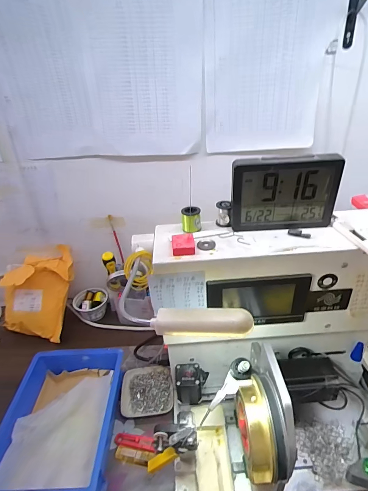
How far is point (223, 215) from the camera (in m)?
0.431
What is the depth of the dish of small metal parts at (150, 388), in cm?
59.4
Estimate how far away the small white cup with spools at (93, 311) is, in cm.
77.2
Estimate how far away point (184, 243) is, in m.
0.394
